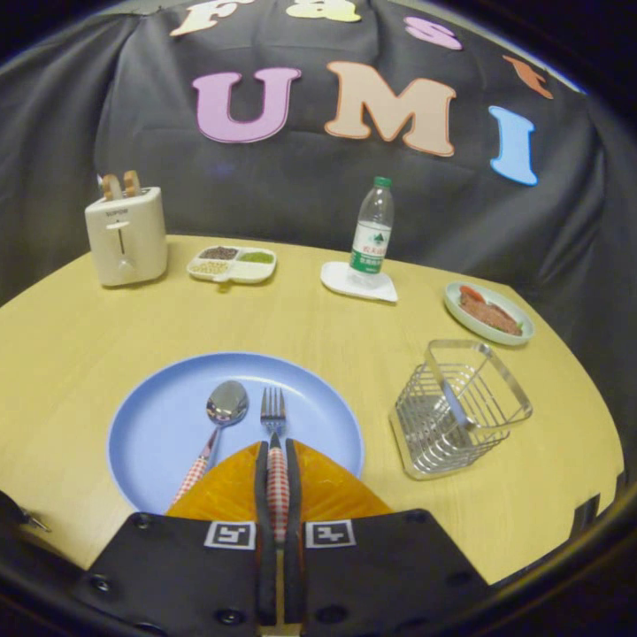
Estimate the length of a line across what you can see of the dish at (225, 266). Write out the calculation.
Physical span ≈ 16.4 cm
Edge pixels: (189, 262), (275, 265)
Apparent span = √((275 − 189)² + (265 − 262)²) = 86 px
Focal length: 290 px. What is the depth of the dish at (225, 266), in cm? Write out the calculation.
Distance = focal length × physical span ÷ apparent span = 290 × 16.4 ÷ 86 = 55.3 cm
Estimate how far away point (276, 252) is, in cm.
63.7
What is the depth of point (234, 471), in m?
0.11
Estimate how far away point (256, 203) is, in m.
0.71
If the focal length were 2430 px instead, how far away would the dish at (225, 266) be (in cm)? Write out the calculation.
Distance = focal length × physical span ÷ apparent span = 2430 × 16.4 ÷ 86 = 463.4 cm
